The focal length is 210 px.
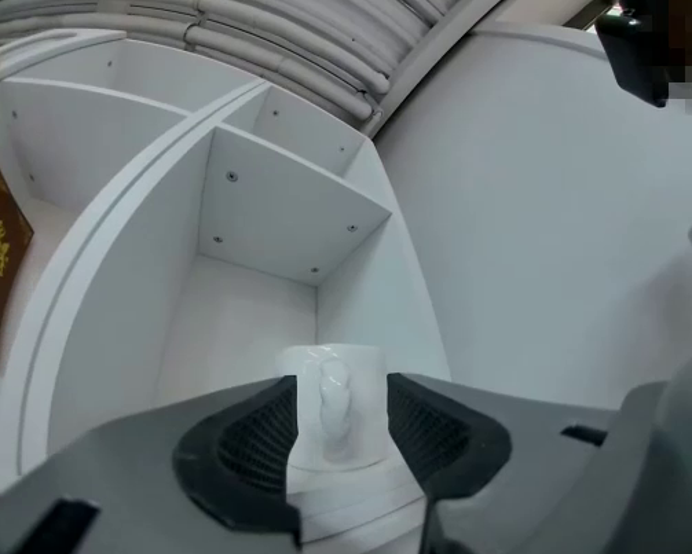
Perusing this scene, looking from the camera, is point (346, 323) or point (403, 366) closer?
point (403, 366)

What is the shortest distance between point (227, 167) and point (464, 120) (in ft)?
3.03

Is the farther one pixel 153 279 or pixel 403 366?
pixel 403 366

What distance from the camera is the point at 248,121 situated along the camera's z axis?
0.33 meters

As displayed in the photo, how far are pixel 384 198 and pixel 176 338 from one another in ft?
1.31

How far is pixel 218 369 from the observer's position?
0.884 ft

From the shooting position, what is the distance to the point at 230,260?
0.36m

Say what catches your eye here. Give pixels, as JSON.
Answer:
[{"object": "white cup", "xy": [339, 400]}]

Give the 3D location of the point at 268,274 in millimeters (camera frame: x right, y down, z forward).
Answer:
(-154, -6, 400)

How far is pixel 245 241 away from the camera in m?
0.33

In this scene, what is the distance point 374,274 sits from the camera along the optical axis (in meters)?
0.30

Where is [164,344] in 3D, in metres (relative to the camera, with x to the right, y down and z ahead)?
(-0.251, 0.094, 0.225)

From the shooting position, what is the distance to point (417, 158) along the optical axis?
33.46 inches

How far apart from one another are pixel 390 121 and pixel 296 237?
1333mm

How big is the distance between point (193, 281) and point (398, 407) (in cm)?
36.0

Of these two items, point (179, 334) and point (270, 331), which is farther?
point (270, 331)

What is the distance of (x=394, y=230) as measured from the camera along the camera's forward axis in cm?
29.3

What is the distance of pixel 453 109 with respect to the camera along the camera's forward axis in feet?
2.39
